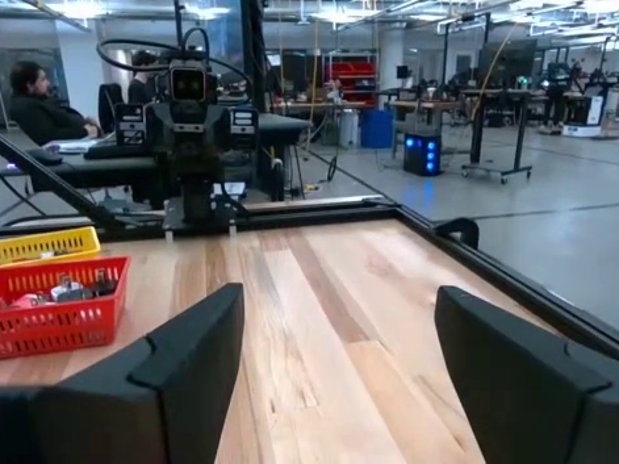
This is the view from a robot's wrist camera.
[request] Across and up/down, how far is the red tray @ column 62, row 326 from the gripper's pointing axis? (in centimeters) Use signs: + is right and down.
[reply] (-24.3, 17.6)
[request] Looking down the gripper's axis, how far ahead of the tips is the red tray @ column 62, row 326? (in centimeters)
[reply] 25.5
